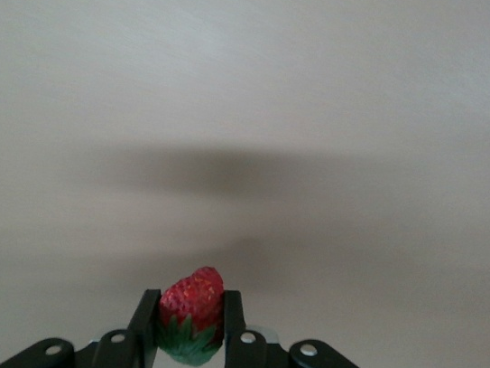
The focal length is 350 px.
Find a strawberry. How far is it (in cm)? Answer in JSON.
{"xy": [192, 306], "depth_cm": 14.0}
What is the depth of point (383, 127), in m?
0.235
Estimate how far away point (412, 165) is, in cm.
24.0
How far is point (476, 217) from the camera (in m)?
0.249
